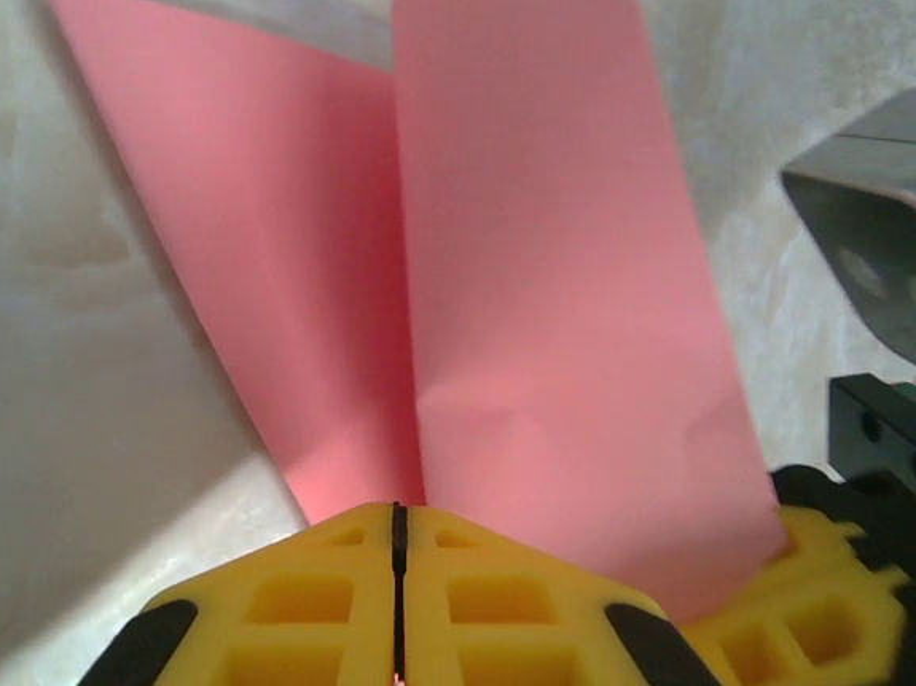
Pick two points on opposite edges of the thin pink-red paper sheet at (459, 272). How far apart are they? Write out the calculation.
True size ≈ 8.1 cm
Opposite edges: (212, 340), (692, 210)
Size in the image = √((692 - 212)² + (340 - 210)²) = 497 px
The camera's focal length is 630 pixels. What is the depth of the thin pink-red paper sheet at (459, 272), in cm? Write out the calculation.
Depth = focal length · true size / size in the image = 630 · 8.1 / 497 = 10.3 cm
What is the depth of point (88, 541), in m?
0.093
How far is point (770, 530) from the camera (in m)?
0.108
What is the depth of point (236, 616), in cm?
6.2
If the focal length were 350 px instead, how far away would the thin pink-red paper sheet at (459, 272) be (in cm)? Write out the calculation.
Depth = focal length · true size / size in the image = 350 · 8.1 / 497 = 5.7 cm
